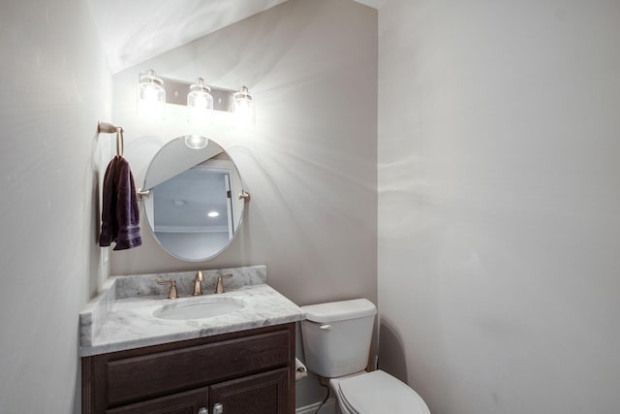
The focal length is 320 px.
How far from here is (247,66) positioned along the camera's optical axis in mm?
1787

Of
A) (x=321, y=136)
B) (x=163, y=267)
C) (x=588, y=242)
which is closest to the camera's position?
(x=588, y=242)

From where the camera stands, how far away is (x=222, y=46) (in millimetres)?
1725

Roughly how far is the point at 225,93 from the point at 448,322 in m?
1.66

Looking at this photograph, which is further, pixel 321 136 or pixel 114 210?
pixel 321 136

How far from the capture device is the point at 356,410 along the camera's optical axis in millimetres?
1403

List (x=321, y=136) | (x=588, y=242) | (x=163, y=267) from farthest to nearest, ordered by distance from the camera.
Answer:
1. (x=321, y=136)
2. (x=163, y=267)
3. (x=588, y=242)

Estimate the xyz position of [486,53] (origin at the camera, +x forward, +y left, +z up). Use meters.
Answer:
(1.43, -0.79, 0.68)

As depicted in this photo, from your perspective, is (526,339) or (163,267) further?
(163,267)

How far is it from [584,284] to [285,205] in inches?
53.5

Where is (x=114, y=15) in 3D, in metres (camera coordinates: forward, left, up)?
(1.13, 0.69, 0.68)

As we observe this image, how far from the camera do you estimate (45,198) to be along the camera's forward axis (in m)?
0.71

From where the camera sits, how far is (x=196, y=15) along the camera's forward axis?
1442 mm

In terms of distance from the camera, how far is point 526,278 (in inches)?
49.4

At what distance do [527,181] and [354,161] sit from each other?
1.02 metres

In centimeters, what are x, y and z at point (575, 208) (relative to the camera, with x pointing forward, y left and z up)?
(110, -91, -1)

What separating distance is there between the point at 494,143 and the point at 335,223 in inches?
38.3

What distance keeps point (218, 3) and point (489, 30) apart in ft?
4.03

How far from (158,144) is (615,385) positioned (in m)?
2.02

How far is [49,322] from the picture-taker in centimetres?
73

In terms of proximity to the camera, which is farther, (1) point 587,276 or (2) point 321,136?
(2) point 321,136

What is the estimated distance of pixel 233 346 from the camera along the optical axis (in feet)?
3.95

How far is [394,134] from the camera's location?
200 centimetres
